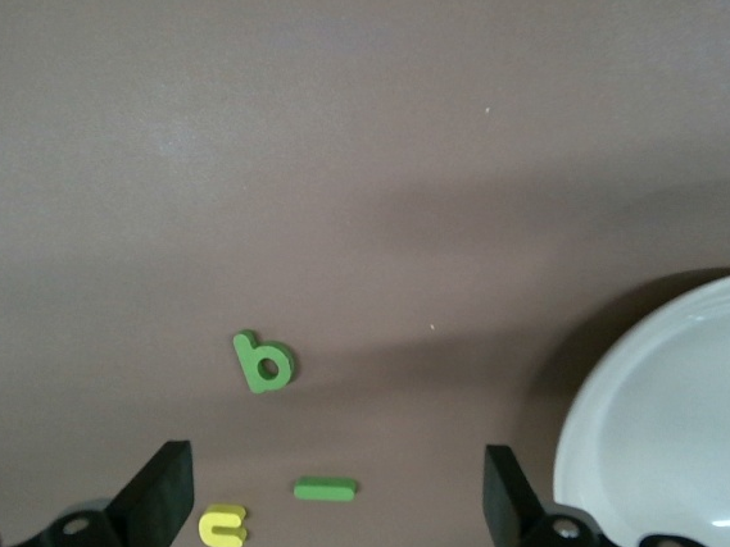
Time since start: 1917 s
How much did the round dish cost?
Can't tell from the photo
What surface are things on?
A plain brownish-grey surface
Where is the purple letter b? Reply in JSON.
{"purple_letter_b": null, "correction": "The letter b is green, not purple; it lies left of the white dish."}
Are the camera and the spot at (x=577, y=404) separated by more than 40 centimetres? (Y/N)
N.
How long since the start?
It has been 1917 s since the start.
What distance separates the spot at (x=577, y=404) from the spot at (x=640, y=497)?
8.0 centimetres.
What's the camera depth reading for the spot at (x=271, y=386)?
25.1 centimetres.
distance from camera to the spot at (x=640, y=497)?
24.9 centimetres.
